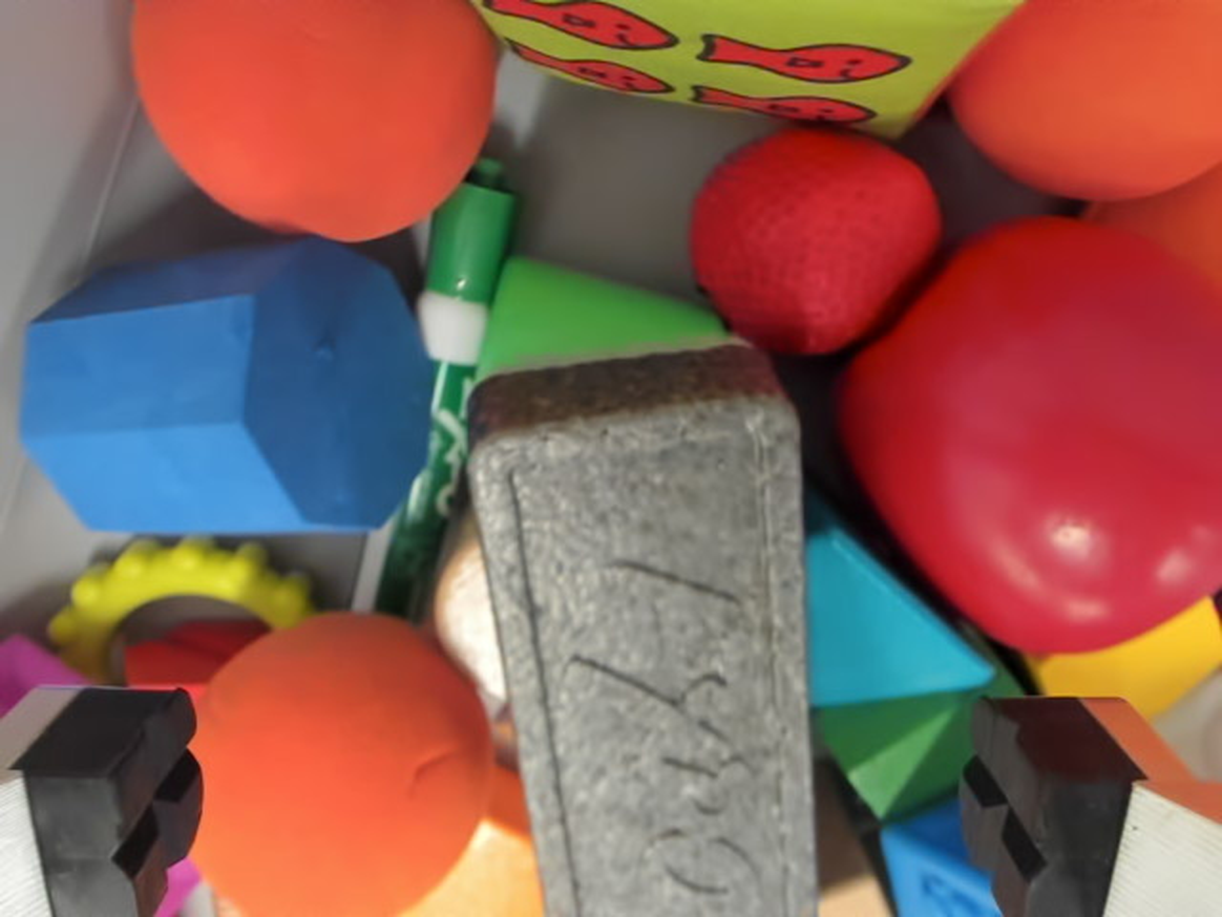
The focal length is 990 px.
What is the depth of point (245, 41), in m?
0.147
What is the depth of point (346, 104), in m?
0.152
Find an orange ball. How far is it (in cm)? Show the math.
Pixel: (329, 119)
Opposite edges: (151, 120), (489, 120)
Size in the image = 489 - 151 = 338 px
True size ~ 5.4 cm
Distance from the camera = focal length * true size / size in the image = 990 * 5.4 / 338 = 15.8 cm
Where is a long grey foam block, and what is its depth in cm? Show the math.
Pixel: (638, 482)
Opposite edges: (503, 642), (805, 629)
Size in the image = sqrt((805 - 503)**2 + (642 - 629)**2) = 302 px
True size ~ 4.8 cm
Distance from the camera = focal length * true size / size in the image = 990 * 4.8 / 302 = 15.7 cm
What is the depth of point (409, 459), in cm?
19.2
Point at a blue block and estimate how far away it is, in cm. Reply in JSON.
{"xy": [243, 390], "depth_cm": 15.2}
